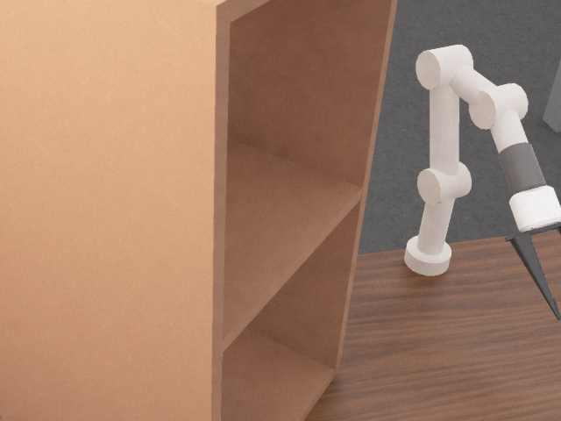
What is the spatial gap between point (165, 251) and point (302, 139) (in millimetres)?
314

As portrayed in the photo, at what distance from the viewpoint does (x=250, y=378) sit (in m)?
1.031

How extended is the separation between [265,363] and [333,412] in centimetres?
11.6

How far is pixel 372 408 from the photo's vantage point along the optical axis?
40.30 inches

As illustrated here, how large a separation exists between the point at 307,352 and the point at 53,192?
1.701ft

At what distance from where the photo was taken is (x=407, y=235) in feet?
9.359

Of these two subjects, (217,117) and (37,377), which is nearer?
(217,117)

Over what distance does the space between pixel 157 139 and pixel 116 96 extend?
0.044 metres

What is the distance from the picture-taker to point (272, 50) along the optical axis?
841mm

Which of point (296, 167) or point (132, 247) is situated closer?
point (132, 247)

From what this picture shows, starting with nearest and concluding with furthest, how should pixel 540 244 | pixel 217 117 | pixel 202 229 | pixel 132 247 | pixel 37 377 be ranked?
pixel 217 117
pixel 202 229
pixel 132 247
pixel 37 377
pixel 540 244

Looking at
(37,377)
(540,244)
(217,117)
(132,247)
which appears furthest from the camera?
(540,244)

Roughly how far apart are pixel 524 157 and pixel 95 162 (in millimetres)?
663

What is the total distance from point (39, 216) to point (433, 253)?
730mm

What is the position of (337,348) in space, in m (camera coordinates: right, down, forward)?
(0.078, 0.188, 1.028)

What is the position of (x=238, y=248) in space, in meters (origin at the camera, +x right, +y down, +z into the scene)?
(-0.042, 0.039, 0.767)

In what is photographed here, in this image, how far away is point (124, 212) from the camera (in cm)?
61.7

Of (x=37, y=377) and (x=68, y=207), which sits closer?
(x=68, y=207)

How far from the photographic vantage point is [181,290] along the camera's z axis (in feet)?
2.068

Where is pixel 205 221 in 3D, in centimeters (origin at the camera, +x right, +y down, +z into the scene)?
(-5.7, 0.8, 57.2)

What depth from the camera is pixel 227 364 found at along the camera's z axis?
1.049m

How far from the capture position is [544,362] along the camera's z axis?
43.76 inches

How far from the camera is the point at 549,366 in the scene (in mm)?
1106
